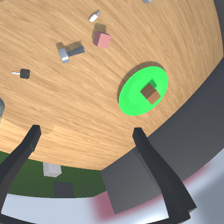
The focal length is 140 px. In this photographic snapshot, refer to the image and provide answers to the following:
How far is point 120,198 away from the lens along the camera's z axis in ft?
2.425

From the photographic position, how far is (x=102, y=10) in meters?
0.269

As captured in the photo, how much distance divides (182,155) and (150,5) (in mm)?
671

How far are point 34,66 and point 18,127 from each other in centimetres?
25.4

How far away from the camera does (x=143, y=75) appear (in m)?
0.453

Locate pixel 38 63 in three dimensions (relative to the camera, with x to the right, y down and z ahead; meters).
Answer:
(-0.188, -0.128, 0.296)

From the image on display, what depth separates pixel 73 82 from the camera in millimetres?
379

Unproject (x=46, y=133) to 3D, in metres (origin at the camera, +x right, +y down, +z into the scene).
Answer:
(-0.251, 0.086, 0.478)

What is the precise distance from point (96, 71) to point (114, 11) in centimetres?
18.1

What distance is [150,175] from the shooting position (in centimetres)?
69.5

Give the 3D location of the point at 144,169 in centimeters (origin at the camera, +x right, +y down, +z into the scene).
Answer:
(20.2, 33.6, 73.2)

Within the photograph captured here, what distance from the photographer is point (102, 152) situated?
2.406 ft

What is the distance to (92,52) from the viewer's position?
1.118 feet

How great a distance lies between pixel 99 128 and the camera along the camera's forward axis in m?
0.572

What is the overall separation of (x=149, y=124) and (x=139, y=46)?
43.9 cm

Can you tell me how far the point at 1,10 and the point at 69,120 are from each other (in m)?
0.418

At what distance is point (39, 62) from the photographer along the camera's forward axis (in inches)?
11.70

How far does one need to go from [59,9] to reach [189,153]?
2.572ft
